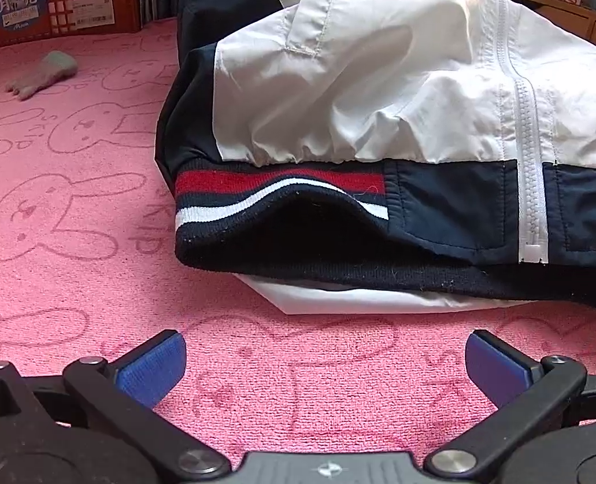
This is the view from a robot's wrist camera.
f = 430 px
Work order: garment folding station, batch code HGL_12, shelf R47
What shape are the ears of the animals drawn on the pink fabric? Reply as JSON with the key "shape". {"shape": "long and rounded"}
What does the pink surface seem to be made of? It seems to be made of soft, fuzzy fabric, like a plush blanket or towel.
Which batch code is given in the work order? Batch code HGL_12
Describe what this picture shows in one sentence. A white and navy zip-up jacket lies on a pink fabric printed with bunny outlines, with the two blue-padded jaws of a gripper open in front of it.
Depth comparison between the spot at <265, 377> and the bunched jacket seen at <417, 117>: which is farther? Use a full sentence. From the camera's viewpoint, the farther of the spot at <265, 377> and the bunched jacket seen at <417, 117> is the bunched jacket seen at <417, 117>.
